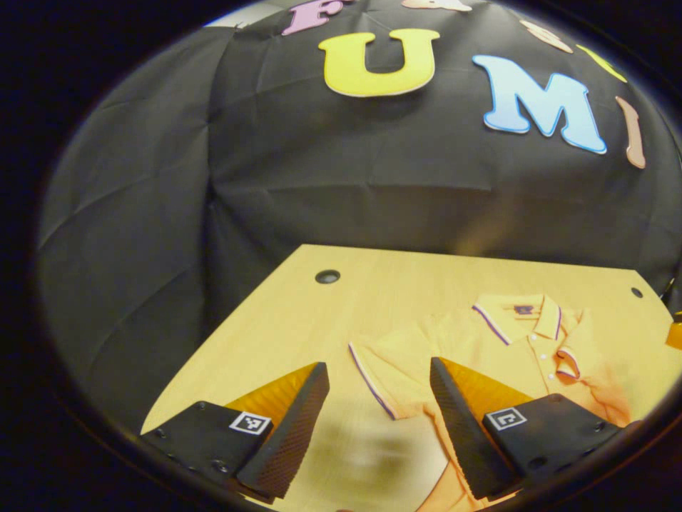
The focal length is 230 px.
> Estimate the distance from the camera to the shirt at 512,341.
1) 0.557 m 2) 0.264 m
2) 0.264 m
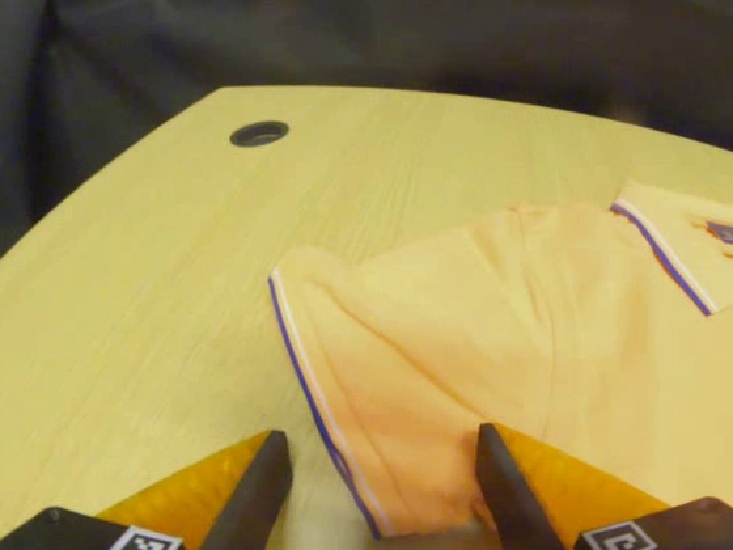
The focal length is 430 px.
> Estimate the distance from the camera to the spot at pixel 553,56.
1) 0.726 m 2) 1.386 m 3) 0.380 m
3) 0.380 m
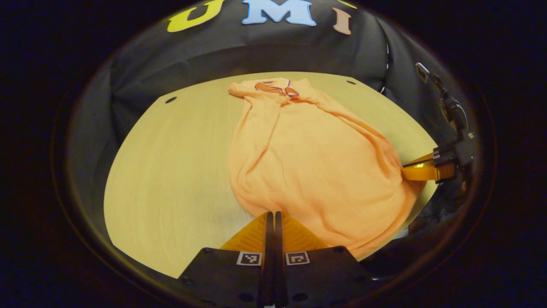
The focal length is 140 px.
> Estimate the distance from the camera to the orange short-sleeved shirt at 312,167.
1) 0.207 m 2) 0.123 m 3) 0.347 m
1) 0.207 m
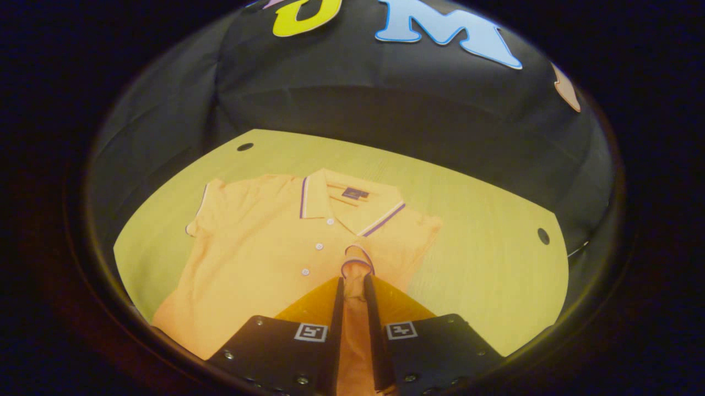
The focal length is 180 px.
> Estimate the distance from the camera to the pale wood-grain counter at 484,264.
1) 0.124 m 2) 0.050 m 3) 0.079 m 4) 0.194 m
4) 0.194 m
